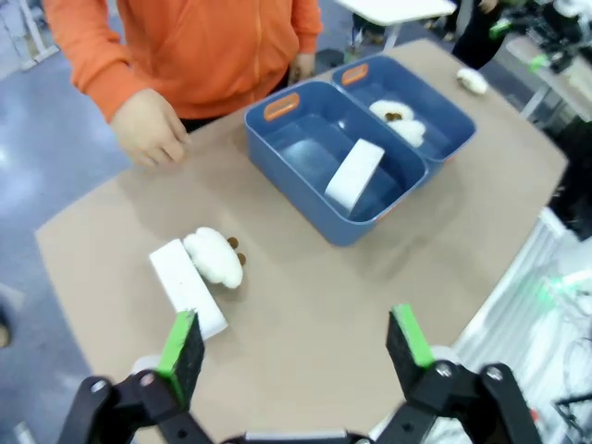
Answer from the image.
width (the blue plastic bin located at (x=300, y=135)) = 286 mm
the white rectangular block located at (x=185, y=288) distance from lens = 408 mm
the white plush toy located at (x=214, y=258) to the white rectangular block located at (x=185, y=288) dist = 64 mm
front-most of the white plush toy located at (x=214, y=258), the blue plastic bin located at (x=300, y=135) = The white plush toy
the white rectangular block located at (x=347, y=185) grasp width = 50 mm
